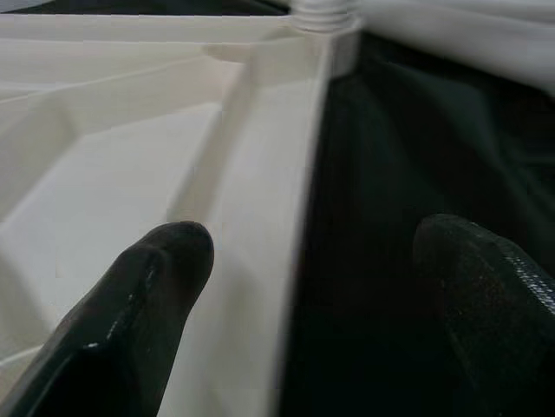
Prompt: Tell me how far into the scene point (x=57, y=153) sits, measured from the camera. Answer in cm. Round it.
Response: 21

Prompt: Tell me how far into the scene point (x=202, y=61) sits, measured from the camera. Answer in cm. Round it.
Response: 25

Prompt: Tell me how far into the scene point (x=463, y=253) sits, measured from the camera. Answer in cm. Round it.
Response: 8

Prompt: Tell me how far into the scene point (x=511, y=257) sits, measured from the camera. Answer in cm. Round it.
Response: 7

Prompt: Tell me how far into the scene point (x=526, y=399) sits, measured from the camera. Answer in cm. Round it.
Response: 6

